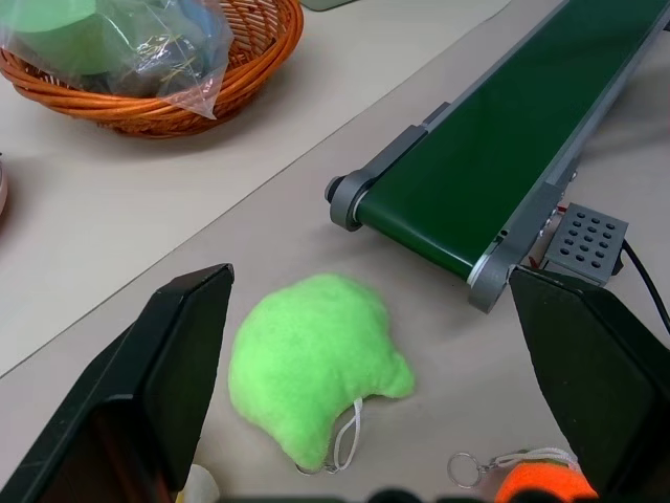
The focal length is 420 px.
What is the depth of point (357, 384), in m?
0.212
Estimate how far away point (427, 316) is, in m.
0.271
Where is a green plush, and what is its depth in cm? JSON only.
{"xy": [315, 367], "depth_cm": 20.7}
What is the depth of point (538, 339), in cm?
9.0
